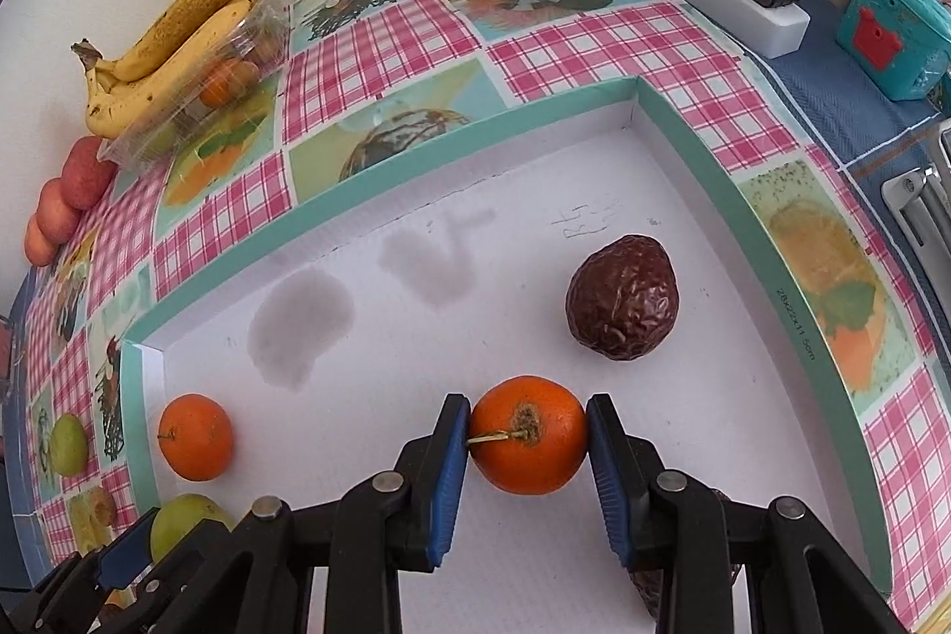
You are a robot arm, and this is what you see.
**Question:** Which side of the dark wrinkled avocado do I nudge, right or left, so it ends up farther from the middle of the image?
**Answer:** left

**Question:** Would panning the wrist camera slightly left bring the dark wrinkled avocado nearer the image centre?
**Answer:** no

